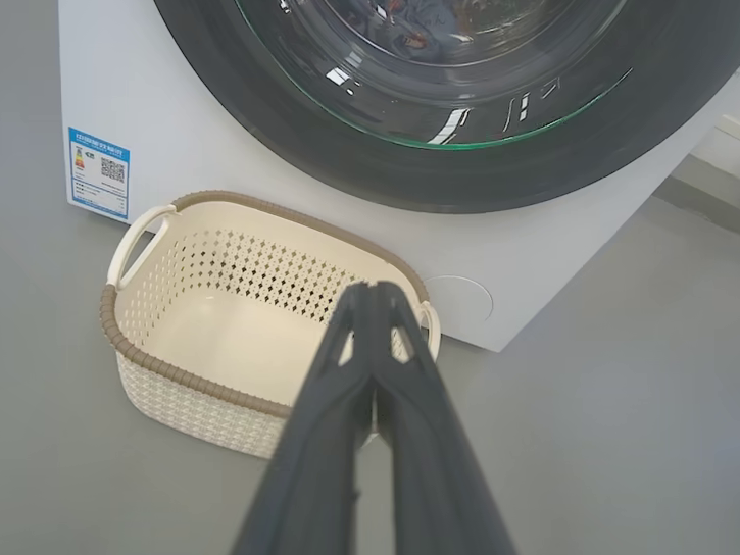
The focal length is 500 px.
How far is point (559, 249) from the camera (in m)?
0.547
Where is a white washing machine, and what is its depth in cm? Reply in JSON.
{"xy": [403, 41], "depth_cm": 49.3}
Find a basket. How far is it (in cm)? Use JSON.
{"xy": [217, 306], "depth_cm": 58.2}
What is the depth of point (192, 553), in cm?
40.1
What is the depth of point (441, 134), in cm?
44.4
